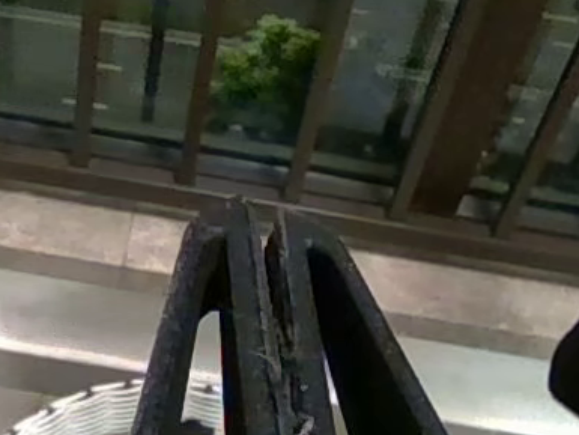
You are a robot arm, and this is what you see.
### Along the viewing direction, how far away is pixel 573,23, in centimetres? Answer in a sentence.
Pixel 573,23 sits 103.5cm from the camera.

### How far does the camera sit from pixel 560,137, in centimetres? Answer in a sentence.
The range from the camera to pixel 560,137 is 111.1cm.

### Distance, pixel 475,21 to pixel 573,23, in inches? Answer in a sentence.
The distance separating pixel 475,21 and pixel 573,23 is roughly 4.3in.

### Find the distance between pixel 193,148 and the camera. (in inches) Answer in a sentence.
Along the camera's viewing axis, pixel 193,148 is 44.2in out.

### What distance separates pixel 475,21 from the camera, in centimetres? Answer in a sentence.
In camera coordinates, pixel 475,21 has a depth of 99.9cm.

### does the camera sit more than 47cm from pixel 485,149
Yes.

